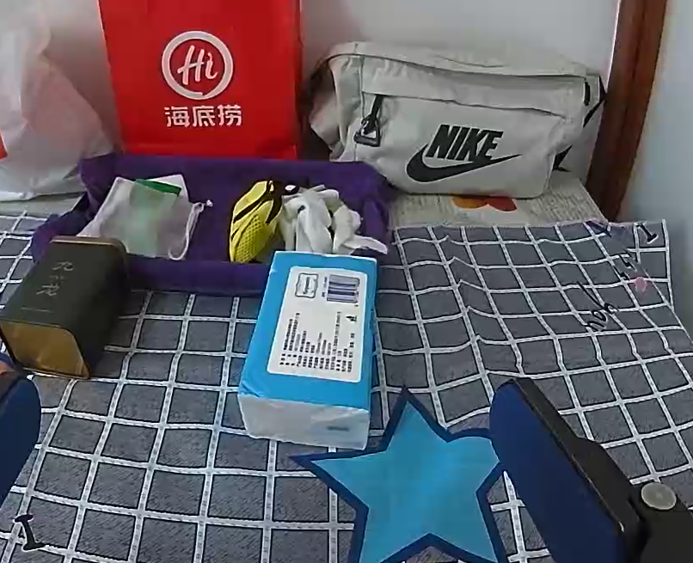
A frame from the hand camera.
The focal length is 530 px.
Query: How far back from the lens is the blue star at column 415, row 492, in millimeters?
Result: ~347 millimeters
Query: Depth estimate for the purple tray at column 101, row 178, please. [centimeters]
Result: ~58.5 centimeters
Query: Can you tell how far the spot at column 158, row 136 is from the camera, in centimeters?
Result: ~61.4 centimeters
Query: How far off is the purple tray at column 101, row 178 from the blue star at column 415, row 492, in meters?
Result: ~0.498 meters
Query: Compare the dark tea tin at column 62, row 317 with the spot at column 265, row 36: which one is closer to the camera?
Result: The dark tea tin at column 62, row 317
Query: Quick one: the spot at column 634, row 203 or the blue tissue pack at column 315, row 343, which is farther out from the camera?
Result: The spot at column 634, row 203
